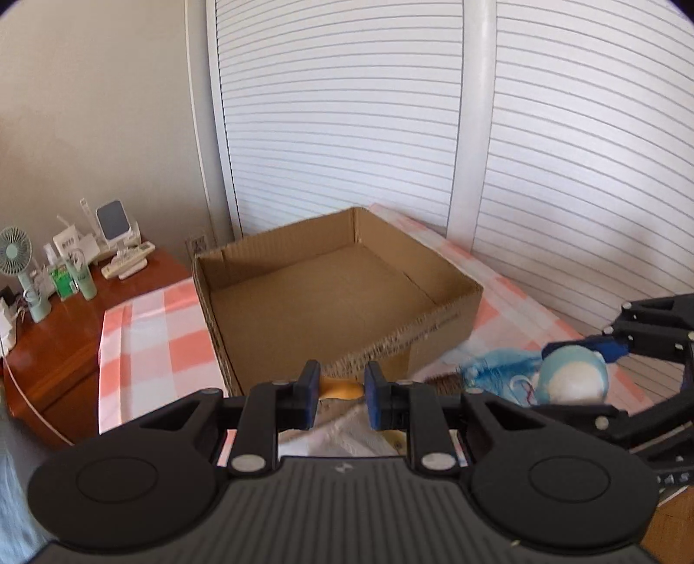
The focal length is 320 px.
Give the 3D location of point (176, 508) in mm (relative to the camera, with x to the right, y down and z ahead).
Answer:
(-31, 39, 43)

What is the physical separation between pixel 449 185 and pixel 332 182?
0.910ft

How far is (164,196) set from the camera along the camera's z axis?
846mm

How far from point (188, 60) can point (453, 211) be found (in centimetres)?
85.1

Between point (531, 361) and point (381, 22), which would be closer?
point (531, 361)

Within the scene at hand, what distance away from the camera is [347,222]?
0.49m

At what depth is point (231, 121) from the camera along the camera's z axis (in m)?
0.81

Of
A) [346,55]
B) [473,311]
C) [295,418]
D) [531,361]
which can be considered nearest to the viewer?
[295,418]

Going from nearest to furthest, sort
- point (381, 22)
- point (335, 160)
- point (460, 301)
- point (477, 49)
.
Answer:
point (460, 301)
point (477, 49)
point (381, 22)
point (335, 160)

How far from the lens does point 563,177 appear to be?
14.64 inches

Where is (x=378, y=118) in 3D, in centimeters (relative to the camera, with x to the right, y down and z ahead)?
(6.6, -33.0, 55.3)

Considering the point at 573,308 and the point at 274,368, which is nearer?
the point at 274,368

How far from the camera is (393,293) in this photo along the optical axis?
403 mm

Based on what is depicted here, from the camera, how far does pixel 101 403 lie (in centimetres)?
28.5

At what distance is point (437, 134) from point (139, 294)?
2.029ft

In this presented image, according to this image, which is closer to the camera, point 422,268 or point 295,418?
point 295,418

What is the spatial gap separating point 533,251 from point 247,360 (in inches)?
17.85

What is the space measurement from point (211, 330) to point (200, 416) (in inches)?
8.48

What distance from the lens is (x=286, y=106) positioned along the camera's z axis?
0.67 meters

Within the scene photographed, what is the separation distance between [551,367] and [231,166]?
3.251 ft

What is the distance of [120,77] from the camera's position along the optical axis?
1.838 ft

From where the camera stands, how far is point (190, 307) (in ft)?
1.35

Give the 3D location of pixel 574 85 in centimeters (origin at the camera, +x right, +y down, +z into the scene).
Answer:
(31.1, -27.9, 28.7)
